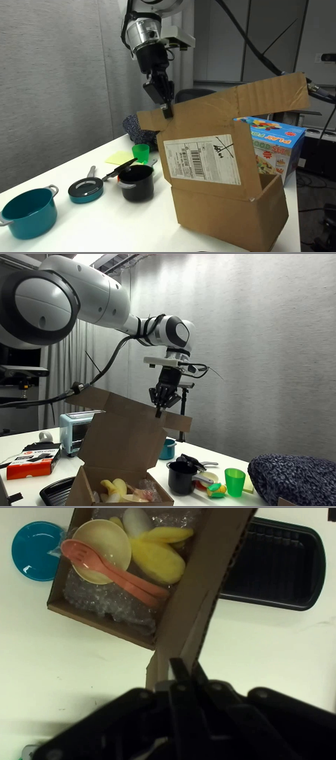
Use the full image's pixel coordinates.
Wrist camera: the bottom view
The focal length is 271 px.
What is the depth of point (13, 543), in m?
0.451
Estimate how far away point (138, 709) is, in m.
0.112
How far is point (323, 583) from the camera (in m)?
0.485
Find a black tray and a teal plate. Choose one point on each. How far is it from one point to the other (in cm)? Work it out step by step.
Black tray: at (275, 563), depth ≈ 48.6 cm
Teal plate: at (37, 550), depth ≈ 45.8 cm
Difference across the image ≈ 41.5 cm
Depth difference = 48.6 − 45.8 = 2.8 cm
Total distance = √(difference across the image² + depth difference²) = √(41.5² + 2.8²) = 41.6 cm
